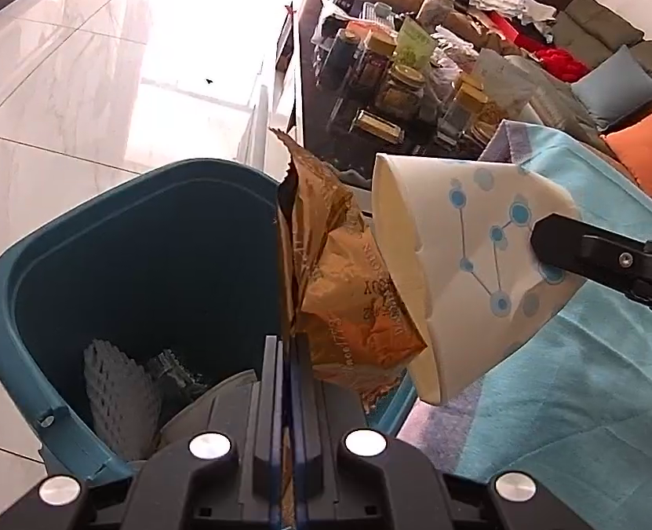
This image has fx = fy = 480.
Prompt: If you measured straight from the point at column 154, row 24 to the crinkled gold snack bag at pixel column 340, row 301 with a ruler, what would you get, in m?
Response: Best guess: 2.18m.

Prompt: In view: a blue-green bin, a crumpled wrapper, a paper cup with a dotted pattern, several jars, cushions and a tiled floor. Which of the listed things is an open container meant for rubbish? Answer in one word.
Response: Bin

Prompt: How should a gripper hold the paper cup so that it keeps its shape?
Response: Grip it gently, because its thin paper wall can easily be crushed.

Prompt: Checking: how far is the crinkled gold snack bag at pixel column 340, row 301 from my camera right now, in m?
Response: It's 0.12m away.

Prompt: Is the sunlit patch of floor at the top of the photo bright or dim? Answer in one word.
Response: Bright

